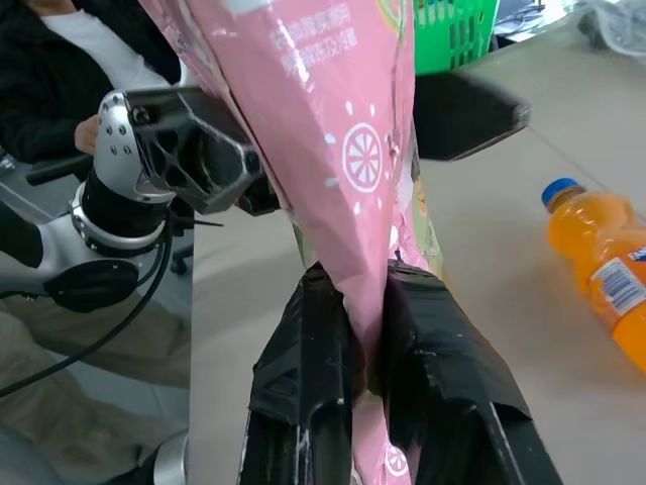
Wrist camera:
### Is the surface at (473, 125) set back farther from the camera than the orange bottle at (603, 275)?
no

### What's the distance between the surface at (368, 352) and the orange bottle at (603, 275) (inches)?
9.8 inches

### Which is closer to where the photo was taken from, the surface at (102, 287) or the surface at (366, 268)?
the surface at (366, 268)

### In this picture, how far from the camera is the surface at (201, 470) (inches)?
11.8 inches

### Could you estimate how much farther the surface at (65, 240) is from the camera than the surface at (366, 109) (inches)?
8.8 inches

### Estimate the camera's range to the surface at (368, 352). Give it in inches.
2.8 inches

